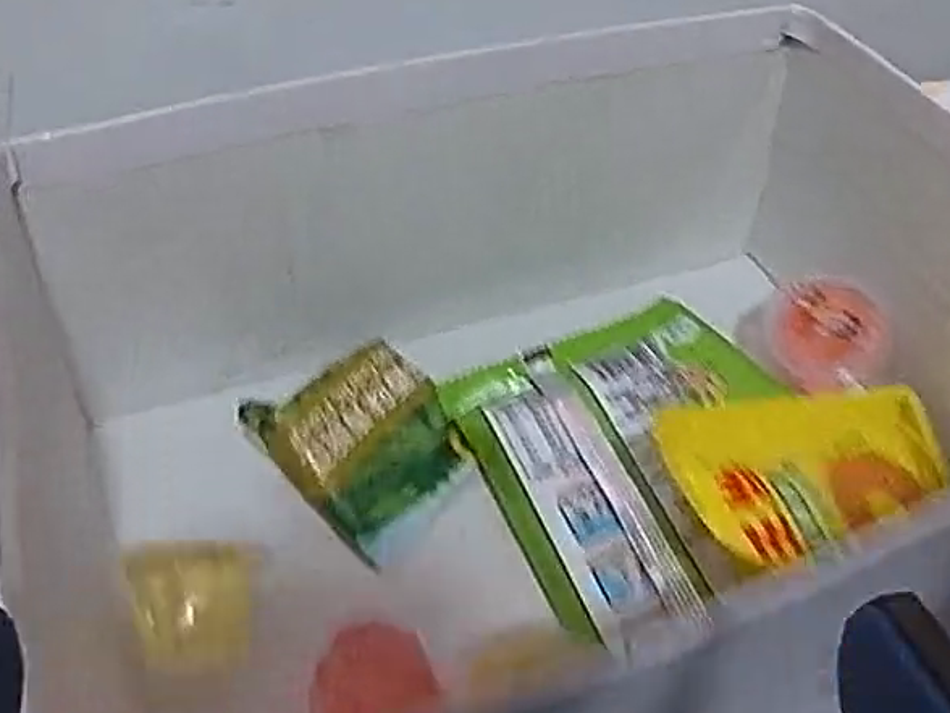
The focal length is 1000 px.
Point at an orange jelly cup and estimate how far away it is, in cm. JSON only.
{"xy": [829, 320], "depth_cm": 33.7}
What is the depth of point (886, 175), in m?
0.319
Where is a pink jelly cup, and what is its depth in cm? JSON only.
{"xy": [377, 676], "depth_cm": 25.4}
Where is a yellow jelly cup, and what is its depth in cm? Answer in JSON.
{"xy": [191, 603], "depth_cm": 26.5}
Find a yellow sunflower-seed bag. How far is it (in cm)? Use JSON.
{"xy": [797, 474], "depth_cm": 26.2}
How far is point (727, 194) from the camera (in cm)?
38.6
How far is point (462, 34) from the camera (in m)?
0.442
